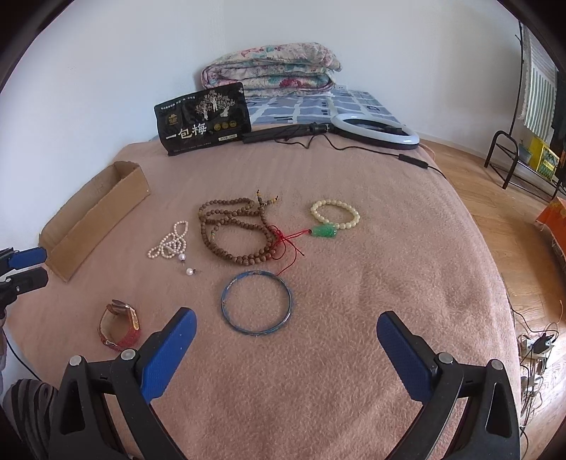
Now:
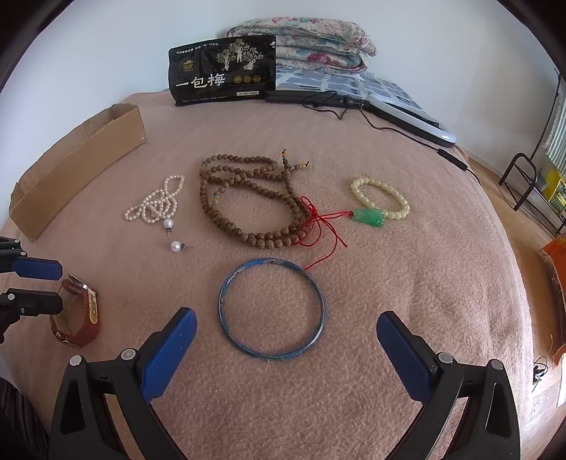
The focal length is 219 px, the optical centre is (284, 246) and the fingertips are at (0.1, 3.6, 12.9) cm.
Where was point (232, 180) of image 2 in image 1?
[223, 220]
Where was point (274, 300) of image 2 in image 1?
[258, 297]
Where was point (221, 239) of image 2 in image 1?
[219, 263]
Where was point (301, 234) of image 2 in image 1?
[272, 251]
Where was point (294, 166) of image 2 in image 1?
[266, 202]
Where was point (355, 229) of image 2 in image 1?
[313, 242]
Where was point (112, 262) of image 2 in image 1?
[144, 288]
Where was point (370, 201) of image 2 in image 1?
[326, 219]
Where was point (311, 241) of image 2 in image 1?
[279, 255]
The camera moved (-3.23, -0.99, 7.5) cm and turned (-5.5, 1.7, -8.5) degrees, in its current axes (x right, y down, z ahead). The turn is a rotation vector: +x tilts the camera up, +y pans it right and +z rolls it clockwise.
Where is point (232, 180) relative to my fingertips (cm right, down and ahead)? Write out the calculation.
In image 1: (223, 220)
Lens distortion: too large to triangulate
Depth ≈ 19.4 cm
Right of the camera ≈ -4.8 cm
Down from the camera ≈ -6.1 cm
From the fingertips = (right, down, depth) − fingertips = (-4.8, -6.1, 19.4) − (0.1, 3.6, 12.9) = (-4.9, -9.7, 6.5) cm
Between the fingers? no
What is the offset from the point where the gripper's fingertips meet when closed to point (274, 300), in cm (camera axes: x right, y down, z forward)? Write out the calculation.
In image 1: (258, 297)
Lens distortion: small
Without the rotation = (258, 297) rotated by (5.5, -1.7, 8.5) degrees = (246, 271)
Shift in y = 271 − 300 = -29 px
Pixels from centre = 271 − 246 = 25 px
Depth = (focal length × move down − pixels from centre × move ahead) / shift = (219 × (-0.99) − 25 × 7.5) / (-29) = (-216.81 − 187.5) / (-29) = -404.31 / (-29) = 13.9 cm
Right of the camera ≈ -0.6 cm
Down from the camera ≈ 3.6 cm
From the fingertips = (right, down, depth) − fingertips = (-0.6, 3.6, 13.9) − (0.1, 3.6, 12.9) = (-0.7, 0.0, 1.0) cm
Between the fingers? maybe
